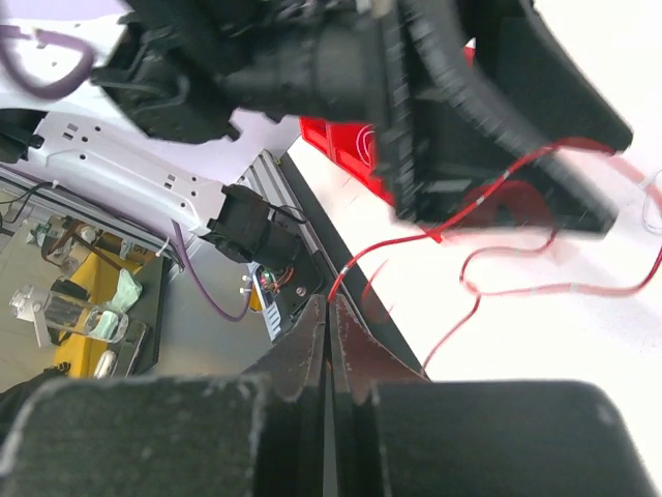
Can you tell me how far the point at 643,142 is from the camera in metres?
0.338

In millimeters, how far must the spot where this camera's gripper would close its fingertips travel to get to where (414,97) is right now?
84

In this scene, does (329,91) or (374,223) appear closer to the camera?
(329,91)

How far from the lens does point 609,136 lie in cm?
19.3

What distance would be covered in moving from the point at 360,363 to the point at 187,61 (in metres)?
0.195

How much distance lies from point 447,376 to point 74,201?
27.84 inches

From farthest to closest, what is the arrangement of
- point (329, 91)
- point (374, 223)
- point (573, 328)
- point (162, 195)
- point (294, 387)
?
point (374, 223), point (162, 195), point (573, 328), point (329, 91), point (294, 387)

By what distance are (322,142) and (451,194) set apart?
0.474 metres

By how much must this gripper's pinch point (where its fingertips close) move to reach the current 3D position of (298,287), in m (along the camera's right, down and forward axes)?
(-0.045, 0.028, 0.409)

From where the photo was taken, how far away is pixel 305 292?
54.3cm

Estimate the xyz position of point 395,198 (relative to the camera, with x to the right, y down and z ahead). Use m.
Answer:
(0.028, -0.025, 0.179)

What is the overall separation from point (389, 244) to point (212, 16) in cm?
34.6

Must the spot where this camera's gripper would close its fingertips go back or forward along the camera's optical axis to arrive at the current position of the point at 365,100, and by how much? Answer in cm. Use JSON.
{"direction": "forward", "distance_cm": 3.3}

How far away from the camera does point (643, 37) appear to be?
1.236 ft

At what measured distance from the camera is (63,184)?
71.7 cm

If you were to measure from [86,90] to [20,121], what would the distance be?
0.174 metres

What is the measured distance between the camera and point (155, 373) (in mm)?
751

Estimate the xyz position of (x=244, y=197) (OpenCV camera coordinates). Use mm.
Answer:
(-111, -72, 510)

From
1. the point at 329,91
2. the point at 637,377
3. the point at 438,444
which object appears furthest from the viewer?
the point at 637,377

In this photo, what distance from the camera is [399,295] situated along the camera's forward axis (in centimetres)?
44.8

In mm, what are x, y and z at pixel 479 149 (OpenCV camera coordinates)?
(58, -41, 160)

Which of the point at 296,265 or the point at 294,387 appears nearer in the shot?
the point at 294,387

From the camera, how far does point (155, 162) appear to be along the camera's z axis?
0.453m

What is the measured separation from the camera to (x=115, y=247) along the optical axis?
3.351m

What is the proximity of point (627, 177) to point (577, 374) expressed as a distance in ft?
0.559

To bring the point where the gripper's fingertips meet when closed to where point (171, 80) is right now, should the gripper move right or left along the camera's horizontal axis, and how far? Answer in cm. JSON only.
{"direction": "left", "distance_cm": 8.5}

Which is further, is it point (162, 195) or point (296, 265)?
point (296, 265)
